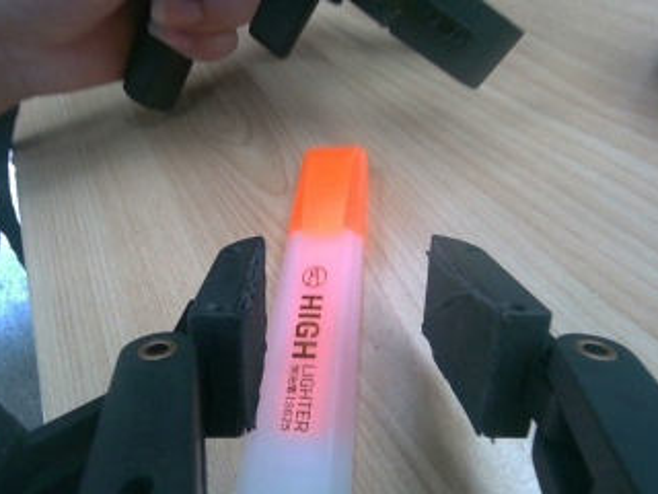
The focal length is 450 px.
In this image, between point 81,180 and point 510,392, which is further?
point 81,180

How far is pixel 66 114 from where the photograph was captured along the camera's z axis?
9.02 inches

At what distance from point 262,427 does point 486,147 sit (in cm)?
12.7

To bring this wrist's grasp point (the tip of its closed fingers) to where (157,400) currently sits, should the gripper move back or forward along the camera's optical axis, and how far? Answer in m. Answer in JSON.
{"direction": "back", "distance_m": 0.055}

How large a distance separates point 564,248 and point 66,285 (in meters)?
0.168

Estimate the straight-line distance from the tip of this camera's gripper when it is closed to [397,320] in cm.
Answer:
2.7

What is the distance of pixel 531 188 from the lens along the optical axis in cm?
15.4

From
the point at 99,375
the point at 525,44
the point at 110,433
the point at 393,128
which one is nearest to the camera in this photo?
the point at 110,433

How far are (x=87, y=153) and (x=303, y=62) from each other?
0.373 ft

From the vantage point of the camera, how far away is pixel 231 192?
0.571 feet

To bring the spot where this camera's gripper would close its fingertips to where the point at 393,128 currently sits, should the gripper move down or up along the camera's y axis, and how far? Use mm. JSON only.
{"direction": "up", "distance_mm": 57}

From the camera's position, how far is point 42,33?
0.151 meters

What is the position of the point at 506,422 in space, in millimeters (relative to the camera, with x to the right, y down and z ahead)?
(30, 30, 77)

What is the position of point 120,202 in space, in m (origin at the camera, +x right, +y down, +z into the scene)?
(-0.086, -0.018, 0.180)

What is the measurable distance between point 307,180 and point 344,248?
0.103ft

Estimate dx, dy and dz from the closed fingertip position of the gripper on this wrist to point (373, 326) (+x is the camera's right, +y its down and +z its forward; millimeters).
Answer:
(9, 15, 18)

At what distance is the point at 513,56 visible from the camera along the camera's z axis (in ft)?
0.662

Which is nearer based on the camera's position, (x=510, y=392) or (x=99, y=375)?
(x=510, y=392)

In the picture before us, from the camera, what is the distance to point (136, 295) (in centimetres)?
14.9

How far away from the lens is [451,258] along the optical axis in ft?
0.298

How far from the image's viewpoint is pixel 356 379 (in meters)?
0.115

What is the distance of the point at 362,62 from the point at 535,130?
8.9 cm

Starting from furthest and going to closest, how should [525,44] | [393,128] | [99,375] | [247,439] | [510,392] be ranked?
[525,44], [393,128], [99,375], [247,439], [510,392]

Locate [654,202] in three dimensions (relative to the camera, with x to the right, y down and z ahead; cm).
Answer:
(10.2, -1.4, 14.4)

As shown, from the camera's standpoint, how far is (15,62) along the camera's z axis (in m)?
0.156

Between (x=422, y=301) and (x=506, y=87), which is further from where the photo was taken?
(x=506, y=87)
